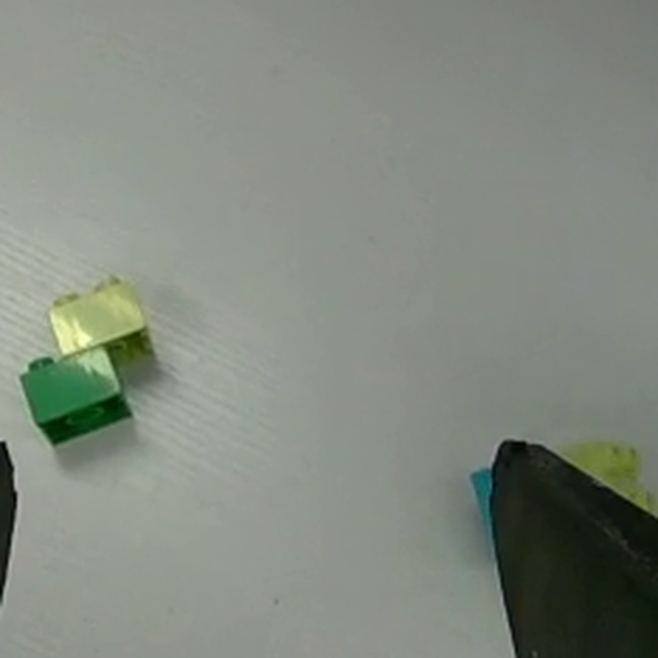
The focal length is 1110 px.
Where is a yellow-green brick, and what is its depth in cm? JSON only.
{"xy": [105, 319], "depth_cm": 38.6}
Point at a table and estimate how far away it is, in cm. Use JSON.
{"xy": [482, 63], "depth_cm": 45.6}
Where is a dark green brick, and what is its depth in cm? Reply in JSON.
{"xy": [77, 392], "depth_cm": 37.6}
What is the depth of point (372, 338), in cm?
41.5
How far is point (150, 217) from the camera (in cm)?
43.3
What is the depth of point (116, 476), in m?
0.40
